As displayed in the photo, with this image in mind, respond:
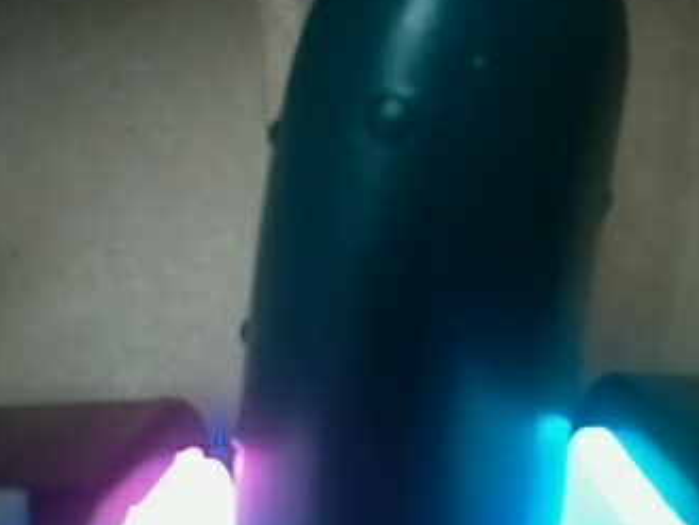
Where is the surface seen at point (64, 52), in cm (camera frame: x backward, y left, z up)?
(-7.2, 3.0, 2.2)

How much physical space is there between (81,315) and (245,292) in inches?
0.65

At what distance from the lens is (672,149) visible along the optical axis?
0.236 ft

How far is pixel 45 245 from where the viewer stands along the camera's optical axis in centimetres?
7.1

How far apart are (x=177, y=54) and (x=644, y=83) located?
5.0 centimetres

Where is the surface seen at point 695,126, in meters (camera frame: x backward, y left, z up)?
(-0.072, -0.037, 0.014)

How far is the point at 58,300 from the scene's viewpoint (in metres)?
0.07

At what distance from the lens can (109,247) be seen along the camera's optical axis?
7.1 cm

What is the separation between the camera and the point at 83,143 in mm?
72

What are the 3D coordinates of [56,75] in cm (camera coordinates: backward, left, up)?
(-7.2, 3.1, 1.9)

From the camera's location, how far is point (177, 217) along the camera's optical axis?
0.07m

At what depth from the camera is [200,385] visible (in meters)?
0.07

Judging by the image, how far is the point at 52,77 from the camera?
72 mm

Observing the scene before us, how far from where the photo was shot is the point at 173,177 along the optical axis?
2.83 inches
